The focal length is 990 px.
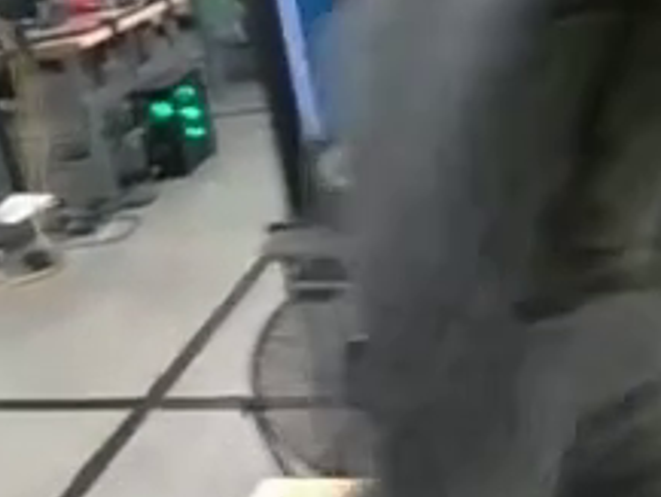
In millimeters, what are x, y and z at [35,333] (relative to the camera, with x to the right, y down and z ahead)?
(-1144, 330, 3758)

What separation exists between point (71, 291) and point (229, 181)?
4.203 feet

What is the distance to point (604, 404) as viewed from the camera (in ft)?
0.316

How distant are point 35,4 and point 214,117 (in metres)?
1.428

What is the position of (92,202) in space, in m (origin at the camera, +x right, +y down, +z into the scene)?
(-1.176, -0.218, 4.891)

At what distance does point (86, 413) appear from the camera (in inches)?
121.88

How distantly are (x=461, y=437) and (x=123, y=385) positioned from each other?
3242 millimetres

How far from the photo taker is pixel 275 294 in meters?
3.714

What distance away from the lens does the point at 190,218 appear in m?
4.705

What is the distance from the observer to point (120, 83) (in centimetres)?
507.3

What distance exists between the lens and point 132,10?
5.029 metres

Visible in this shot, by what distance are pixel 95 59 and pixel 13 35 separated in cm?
41.1

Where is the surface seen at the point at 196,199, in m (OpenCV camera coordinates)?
(-0.672, -0.233, 4.960)

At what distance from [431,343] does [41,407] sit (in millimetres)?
3295

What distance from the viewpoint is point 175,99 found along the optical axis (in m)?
5.217

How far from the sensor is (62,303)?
13.135 feet

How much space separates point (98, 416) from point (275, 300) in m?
0.859

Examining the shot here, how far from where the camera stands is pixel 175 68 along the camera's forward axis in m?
5.286
